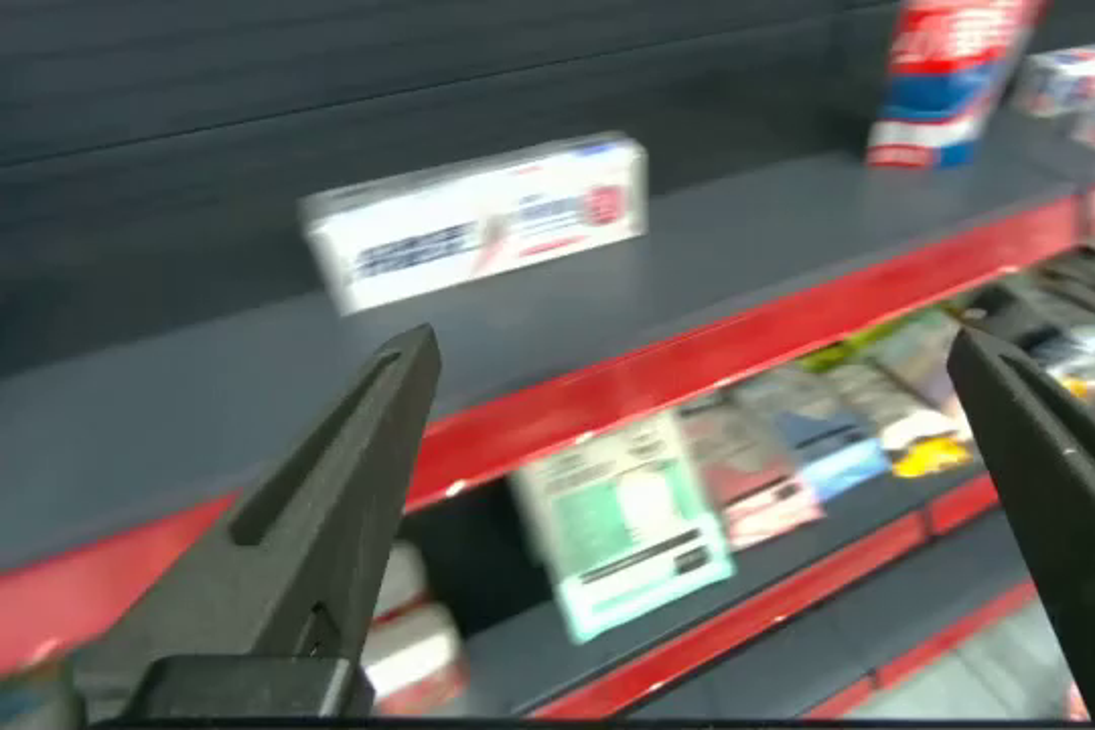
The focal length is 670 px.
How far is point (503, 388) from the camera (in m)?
0.358
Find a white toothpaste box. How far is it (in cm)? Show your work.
Location: (477, 220)
Endpoints: (468, 163), (495, 273)
Size in pixels = sqrt((495 - 468)**2 + (273 - 163)**2) = 113 px
Physical size ~ 7.0 cm
Distance = focal length * physical size / size in pixels = 670 * 7.0 / 113 = 41.5 cm
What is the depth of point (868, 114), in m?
0.602
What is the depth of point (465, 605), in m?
0.706
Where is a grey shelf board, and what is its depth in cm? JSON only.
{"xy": [181, 424], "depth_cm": 36.0}
